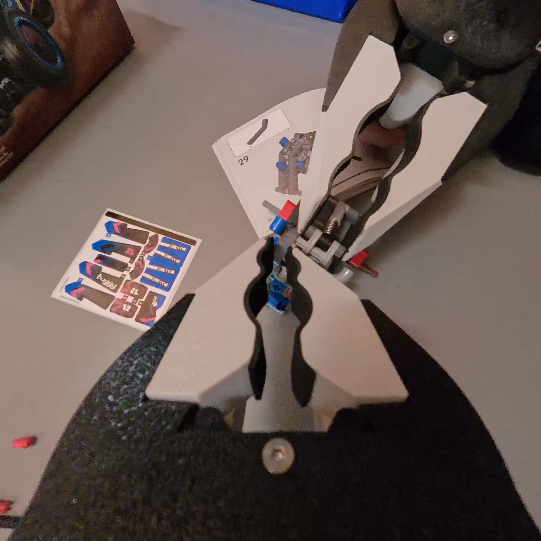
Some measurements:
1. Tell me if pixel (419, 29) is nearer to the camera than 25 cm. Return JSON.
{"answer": true}
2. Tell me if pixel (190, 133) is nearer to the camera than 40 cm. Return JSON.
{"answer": true}
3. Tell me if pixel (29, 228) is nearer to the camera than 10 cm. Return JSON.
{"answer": false}
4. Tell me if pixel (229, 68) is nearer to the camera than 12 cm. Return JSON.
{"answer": false}
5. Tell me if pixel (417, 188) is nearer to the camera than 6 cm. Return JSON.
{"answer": false}
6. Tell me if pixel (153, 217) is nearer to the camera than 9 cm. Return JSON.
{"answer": false}
